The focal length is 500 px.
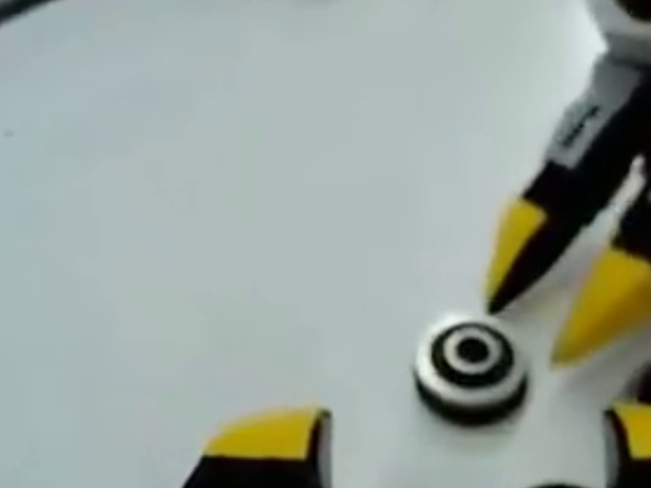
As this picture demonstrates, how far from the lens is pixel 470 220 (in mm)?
257

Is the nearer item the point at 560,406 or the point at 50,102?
the point at 560,406

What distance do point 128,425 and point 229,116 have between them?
24.9 centimetres

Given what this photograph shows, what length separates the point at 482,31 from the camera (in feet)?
1.561

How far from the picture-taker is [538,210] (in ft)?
0.627

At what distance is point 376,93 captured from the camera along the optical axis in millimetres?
378

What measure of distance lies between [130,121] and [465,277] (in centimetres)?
29.8

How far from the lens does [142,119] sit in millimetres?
385

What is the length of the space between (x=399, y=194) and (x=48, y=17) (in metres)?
0.819

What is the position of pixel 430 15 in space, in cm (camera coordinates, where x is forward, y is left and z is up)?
(52.8, -11.3, 26.4)

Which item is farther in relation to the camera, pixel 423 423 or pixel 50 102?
pixel 50 102

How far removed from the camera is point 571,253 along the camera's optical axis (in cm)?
23.0

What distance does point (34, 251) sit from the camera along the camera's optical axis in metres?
0.275

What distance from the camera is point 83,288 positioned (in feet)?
0.813

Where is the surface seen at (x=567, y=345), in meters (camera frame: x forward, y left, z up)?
(0.164, -0.085, -0.039)

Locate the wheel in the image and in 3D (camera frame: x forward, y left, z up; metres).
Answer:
(470,366), at (0.168, -0.049, -0.044)

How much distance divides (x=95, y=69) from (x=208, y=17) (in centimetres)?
17.1

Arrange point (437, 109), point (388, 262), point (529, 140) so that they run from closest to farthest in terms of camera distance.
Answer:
point (388, 262)
point (529, 140)
point (437, 109)
